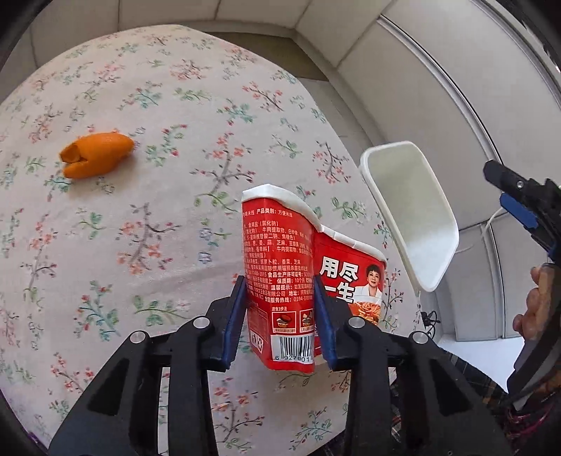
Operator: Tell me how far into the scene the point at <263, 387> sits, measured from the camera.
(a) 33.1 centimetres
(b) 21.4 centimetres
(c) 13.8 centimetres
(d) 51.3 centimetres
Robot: (c)
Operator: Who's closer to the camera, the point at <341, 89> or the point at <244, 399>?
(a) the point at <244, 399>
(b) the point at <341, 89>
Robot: (a)
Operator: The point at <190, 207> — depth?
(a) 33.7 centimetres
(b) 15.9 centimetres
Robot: (b)
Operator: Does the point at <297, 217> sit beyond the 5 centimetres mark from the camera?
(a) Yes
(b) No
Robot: (a)
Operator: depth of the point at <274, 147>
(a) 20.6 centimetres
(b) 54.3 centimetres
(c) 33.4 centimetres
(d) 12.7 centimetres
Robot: (a)
